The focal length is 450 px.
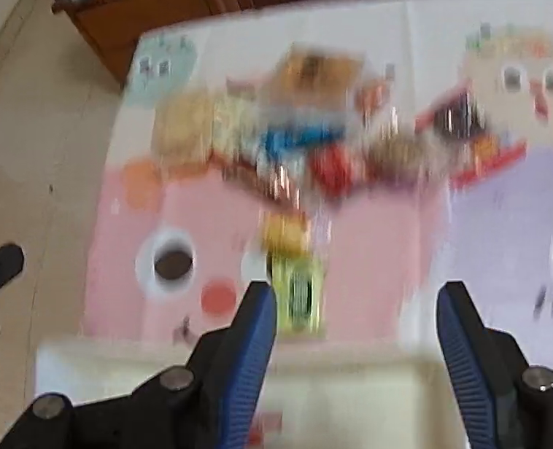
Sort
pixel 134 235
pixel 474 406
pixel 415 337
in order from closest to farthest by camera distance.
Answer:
pixel 474 406 → pixel 415 337 → pixel 134 235

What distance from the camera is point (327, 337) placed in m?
0.35

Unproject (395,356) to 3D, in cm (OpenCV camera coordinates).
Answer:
(7.6, 8.9, 28.0)

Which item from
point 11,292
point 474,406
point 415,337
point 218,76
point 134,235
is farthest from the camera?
point 11,292

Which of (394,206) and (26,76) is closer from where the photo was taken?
(394,206)

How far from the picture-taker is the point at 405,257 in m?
0.35

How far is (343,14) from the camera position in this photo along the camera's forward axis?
18.55 inches

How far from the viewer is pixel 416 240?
354 millimetres

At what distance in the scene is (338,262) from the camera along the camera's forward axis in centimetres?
36.6

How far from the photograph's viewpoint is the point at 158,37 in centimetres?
54.1

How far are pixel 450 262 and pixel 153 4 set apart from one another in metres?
1.02

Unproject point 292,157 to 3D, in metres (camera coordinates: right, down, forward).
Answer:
(0.014, -0.059, 0.395)

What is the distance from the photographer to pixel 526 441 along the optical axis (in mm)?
59

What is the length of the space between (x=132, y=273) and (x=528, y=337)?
0.35 m

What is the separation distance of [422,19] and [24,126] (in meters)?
1.67

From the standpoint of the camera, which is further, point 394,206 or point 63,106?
point 63,106

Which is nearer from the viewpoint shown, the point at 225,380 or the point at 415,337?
the point at 225,380

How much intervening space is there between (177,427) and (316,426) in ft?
0.91

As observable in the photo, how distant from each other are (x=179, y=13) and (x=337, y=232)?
3.044ft

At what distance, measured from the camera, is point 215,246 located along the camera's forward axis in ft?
1.32

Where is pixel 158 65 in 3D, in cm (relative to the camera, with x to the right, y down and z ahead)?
(-15.2, -19.1, 51.7)

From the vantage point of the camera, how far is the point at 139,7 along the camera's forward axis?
40.79 inches

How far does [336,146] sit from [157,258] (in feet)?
0.64
